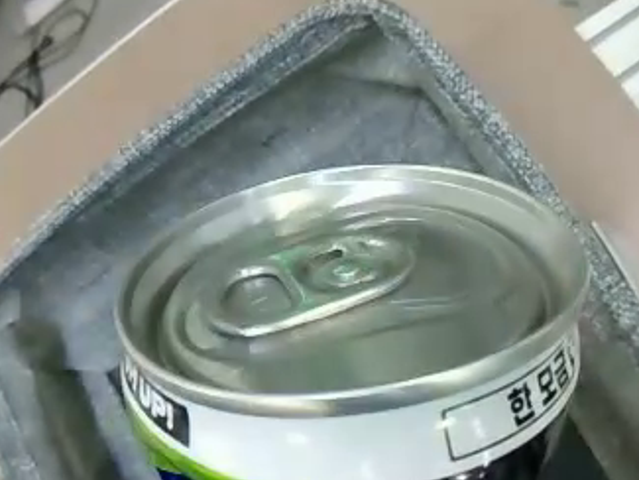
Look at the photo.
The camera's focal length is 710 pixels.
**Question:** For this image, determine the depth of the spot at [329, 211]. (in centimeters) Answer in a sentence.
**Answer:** From the viewpoint of this photo, the spot at [329, 211] is 13.8 cm away.

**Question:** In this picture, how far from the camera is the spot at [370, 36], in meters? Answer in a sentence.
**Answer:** From the lens, the spot at [370, 36] is about 0.247 m away.

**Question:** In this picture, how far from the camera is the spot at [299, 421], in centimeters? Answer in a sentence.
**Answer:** The camera is separated from the spot at [299, 421] by 9.3 cm.

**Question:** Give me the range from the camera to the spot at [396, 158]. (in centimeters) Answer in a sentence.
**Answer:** From the viewpoint of this photo, the spot at [396, 158] is 28.7 cm away.

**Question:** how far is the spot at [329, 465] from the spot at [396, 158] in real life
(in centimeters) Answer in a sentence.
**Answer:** The distance of the spot at [396, 158] from the spot at [329, 465] is about 20.6 cm.

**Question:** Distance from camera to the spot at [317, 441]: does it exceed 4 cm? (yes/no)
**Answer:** yes

